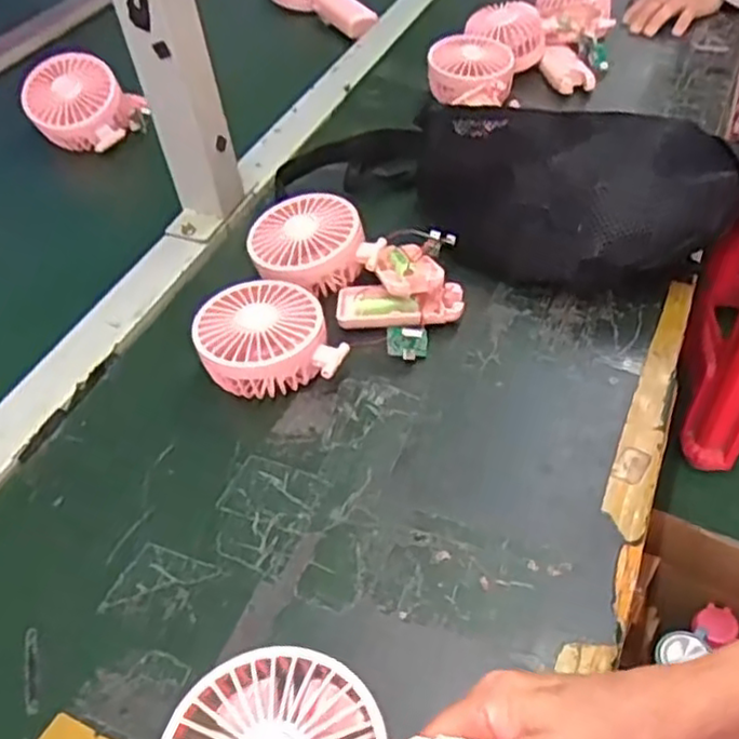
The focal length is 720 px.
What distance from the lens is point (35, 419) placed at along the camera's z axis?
52.1cm

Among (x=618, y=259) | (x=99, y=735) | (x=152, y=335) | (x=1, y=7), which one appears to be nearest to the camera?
(x=99, y=735)

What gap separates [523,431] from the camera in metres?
0.478

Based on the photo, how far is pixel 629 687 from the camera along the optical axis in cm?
26.5

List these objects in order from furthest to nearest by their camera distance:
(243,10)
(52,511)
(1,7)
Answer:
(1,7)
(243,10)
(52,511)

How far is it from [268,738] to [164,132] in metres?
0.491

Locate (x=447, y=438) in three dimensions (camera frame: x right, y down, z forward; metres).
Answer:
(0.053, 0.047, 0.479)

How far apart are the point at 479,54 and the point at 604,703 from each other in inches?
26.45

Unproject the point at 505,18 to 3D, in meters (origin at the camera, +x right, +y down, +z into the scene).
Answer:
(0.148, -0.365, 0.809)

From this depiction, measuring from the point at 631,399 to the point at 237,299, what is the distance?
286 mm

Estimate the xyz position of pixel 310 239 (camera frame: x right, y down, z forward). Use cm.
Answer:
(-4.1, -9.4, 57.1)

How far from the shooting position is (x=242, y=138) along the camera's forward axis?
104.6 centimetres

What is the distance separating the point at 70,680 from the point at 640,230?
1.535 ft

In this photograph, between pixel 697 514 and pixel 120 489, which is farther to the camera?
pixel 697 514

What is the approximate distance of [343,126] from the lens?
0.771 m

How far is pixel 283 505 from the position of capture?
0.458 m

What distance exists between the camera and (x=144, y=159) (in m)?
0.789

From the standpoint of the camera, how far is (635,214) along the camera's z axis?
0.527 meters

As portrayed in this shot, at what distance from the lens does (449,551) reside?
419 mm

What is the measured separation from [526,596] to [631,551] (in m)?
0.071

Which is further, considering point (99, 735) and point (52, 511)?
point (52, 511)

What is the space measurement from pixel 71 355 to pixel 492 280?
31.8 cm
